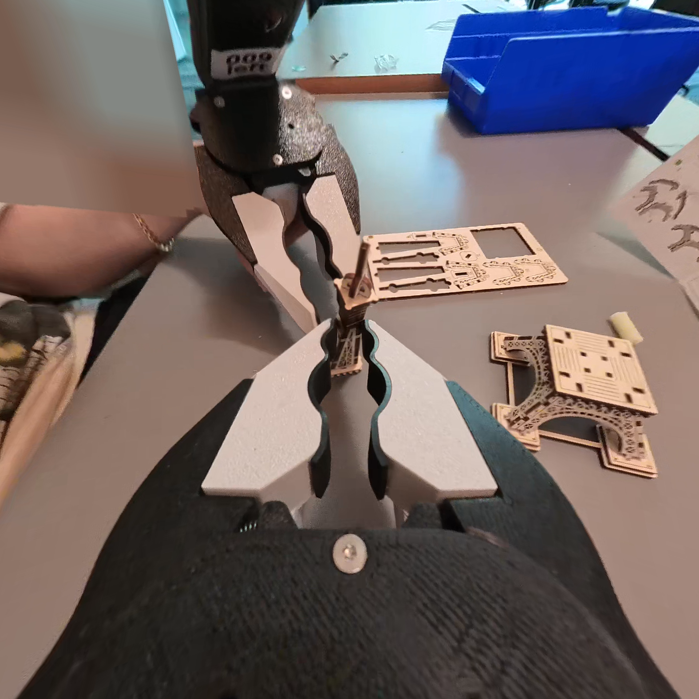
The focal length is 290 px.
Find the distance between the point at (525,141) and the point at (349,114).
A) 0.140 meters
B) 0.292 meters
B) 0.292 meters
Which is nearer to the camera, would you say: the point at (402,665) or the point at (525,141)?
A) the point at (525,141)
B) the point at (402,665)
B) the point at (402,665)
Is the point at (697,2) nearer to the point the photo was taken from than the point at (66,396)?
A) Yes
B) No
B) No
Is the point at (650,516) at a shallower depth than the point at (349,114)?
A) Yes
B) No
A) Yes
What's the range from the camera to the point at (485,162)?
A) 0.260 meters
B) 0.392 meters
B) 0.392 meters
